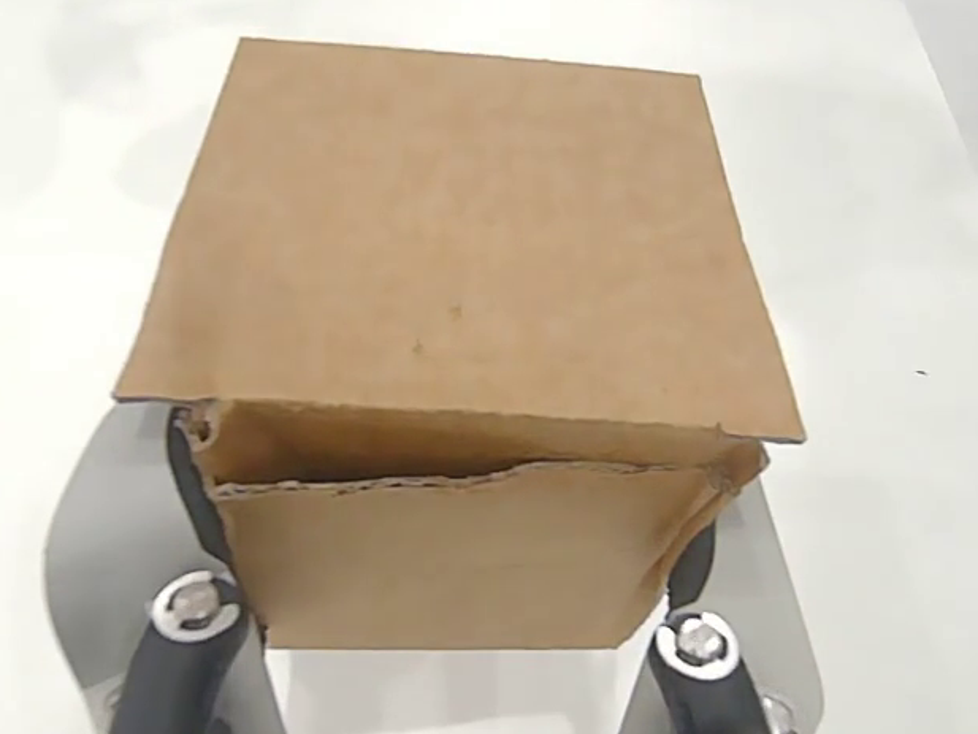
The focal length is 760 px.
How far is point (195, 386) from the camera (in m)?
0.088
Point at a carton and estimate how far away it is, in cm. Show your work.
Pixel: (455, 322)
Edge pixels: (140, 334), (789, 379)
Apparent size = sqrt((789 - 140)^2 + (379 - 334)^2) = 651 px
True size: about 8.0 cm
Distance = focal length * true size / apparent size = 760 * 8.0 / 651 = 9.3 cm
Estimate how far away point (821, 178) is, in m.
0.308
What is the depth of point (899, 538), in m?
0.236
